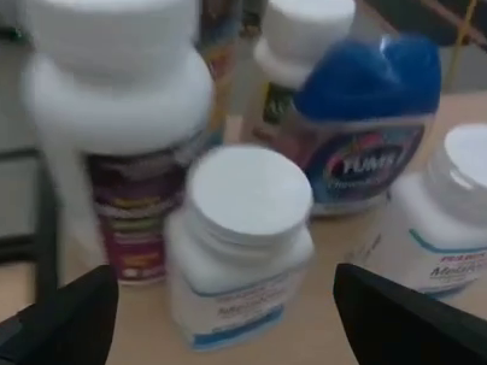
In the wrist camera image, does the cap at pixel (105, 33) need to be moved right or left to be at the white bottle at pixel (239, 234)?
Right.
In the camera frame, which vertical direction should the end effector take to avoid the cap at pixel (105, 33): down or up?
Down.
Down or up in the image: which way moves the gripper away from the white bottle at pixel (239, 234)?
Down.
